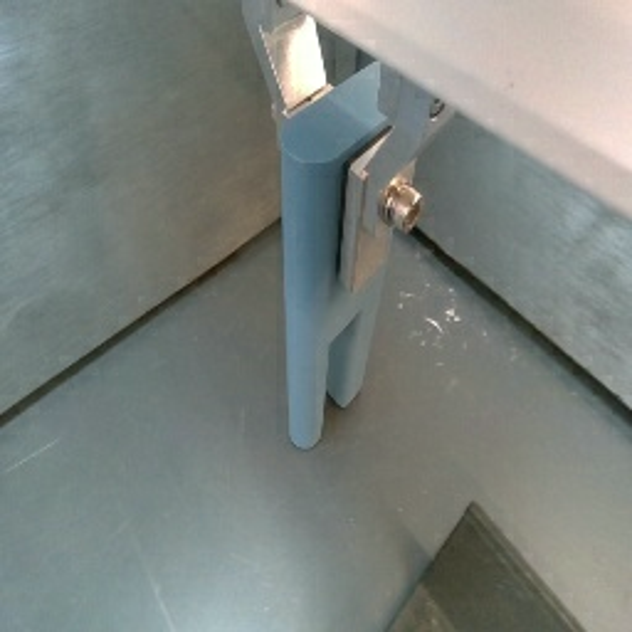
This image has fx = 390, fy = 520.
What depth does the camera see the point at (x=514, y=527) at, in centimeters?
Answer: about 21 centimeters
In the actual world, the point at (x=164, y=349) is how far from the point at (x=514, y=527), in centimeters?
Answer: about 23 centimeters
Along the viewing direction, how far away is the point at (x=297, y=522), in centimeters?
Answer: about 21 centimeters
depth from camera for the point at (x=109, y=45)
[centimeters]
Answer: about 25 centimeters
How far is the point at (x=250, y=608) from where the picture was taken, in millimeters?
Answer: about 189 millimeters
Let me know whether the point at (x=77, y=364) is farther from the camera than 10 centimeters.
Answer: yes
